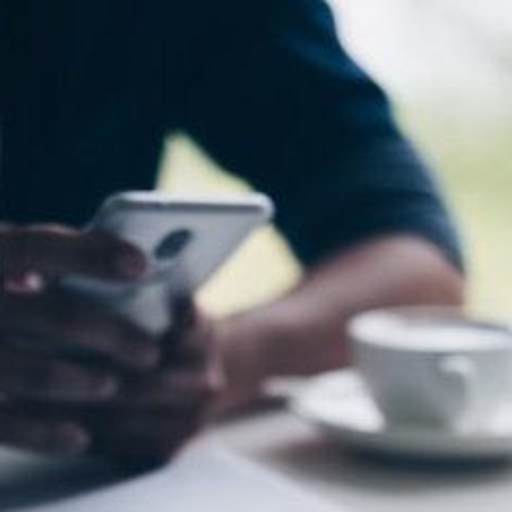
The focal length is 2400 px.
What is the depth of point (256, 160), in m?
1.58
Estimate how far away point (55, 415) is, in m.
1.15
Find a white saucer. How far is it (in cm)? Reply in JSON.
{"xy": [422, 441], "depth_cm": 114.8}
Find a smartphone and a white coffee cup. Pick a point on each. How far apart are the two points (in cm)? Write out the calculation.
Smartphone: at (169, 247), depth ~ 106.6 cm
White coffee cup: at (435, 366), depth ~ 116.9 cm
Offset in the image plane ~ 13.6 cm
Depth offset = 116.9 - 106.6 = 10.3 cm
Straight-line distance = sqrt(offset in the image plane**2 + depth offset**2) = sqrt(13.6**2 + 10.3**2) = 17.1 cm
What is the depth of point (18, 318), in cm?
110.5
